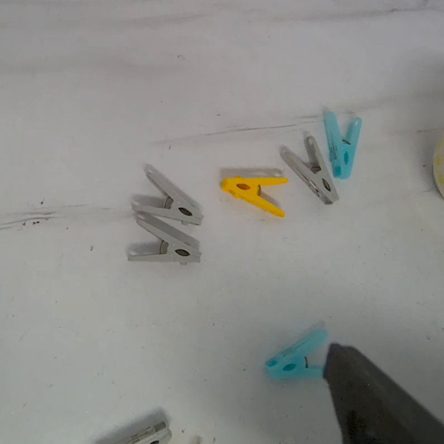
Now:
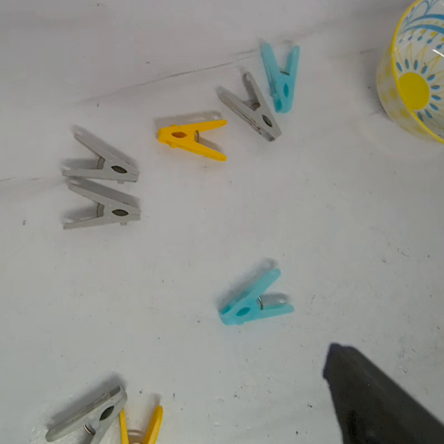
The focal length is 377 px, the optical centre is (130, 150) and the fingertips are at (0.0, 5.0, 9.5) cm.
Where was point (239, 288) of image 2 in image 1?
[286, 343]
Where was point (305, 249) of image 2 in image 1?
[351, 315]
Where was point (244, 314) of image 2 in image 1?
[290, 369]
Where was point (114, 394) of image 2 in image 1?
[160, 429]
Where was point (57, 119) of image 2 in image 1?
[131, 156]
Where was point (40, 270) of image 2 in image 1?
[101, 296]
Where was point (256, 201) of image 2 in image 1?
[309, 260]
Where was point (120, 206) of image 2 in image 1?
[182, 246]
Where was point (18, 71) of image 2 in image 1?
[101, 108]
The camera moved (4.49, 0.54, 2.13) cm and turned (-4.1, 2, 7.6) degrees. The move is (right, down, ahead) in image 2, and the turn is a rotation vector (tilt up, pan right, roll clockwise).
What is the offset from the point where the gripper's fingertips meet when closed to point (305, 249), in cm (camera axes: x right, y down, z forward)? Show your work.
Same point in image 1: (351, 315)
Lens distortion: small
Without the rotation = (351, 315) rotated by (4.1, -2, -7.6) degrees = (346, 253)
Parallax in x = 346 - 305 = 41 px
Pixels from centre = 346 - 130 = 216 px
Depth = (focal length · move right - pixels from centre · move ahead) / parallax = (377 · 4.49 - 216 · 2.13) / 41 = (1692.73 - 460.08) / 41 = 1232.65 / 41 = 30.1 cm
Right of the camera ≈ 13.9 cm
Down from the camera ≈ 7.4 cm
Offset = (right, down, depth) - fingertips = (13.9, 7.4, 30.1) - (0.0, 5.0, 9.5) = (13.9, 2.4, 20.6) cm
Between the fingers? no
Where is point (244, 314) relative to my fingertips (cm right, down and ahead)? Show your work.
Same point in image 1: (290, 369)
Lens distortion: small
Without the rotation = (290, 369) rotated by (4.1, -2, -7.6) degrees = (294, 311)
Parallax in x = 294 - 244 = 50 px
Pixels from centre = 294 - 130 = 164 px
Depth = (focal length · move right - pixels from centre · move ahead) / parallax = (377 · 4.49 - 164 · 2.13) / 50 = (1692.73 - 349.32) / 50 = 1343.41 / 50 = 26.9 cm
Right of the camera ≈ 8.1 cm
Down from the camera ≈ 10.9 cm
Offset = (right, down, depth) - fingertips = (8.1, 10.9, 26.9) - (0.0, 5.0, 9.5) = (8.1, 5.9, 17.4) cm
Between the fingers? no
